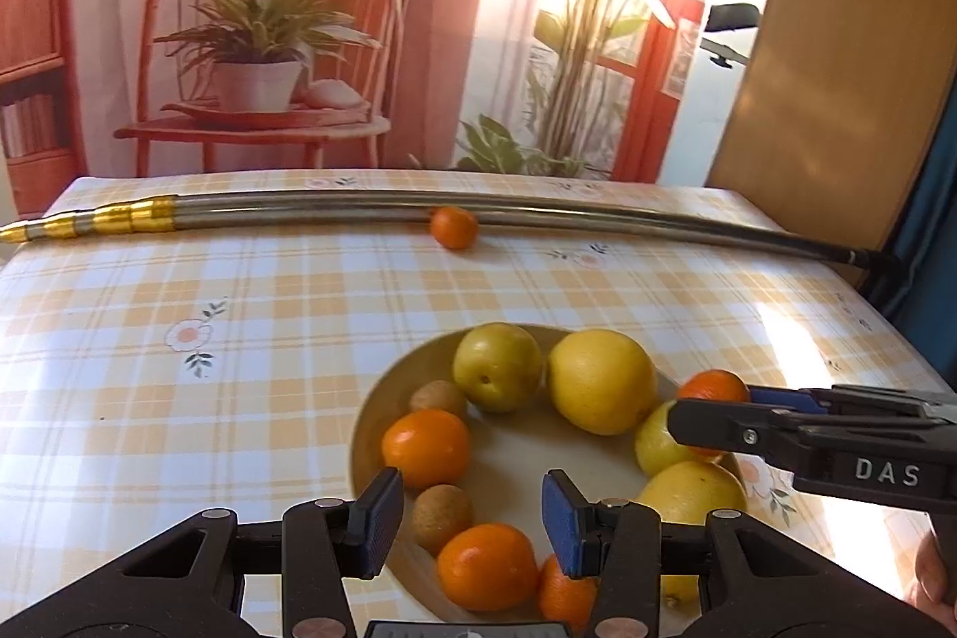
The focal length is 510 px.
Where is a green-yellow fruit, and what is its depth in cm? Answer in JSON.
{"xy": [497, 367], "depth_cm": 24.7}
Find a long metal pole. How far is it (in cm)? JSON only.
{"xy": [342, 217], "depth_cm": 39.8}
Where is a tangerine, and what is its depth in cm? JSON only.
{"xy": [488, 567], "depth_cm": 17.0}
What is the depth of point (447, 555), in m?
0.177
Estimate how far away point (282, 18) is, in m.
0.601
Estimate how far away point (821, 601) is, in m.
0.057
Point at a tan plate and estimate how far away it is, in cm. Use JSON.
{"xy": [361, 443], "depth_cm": 21.5}
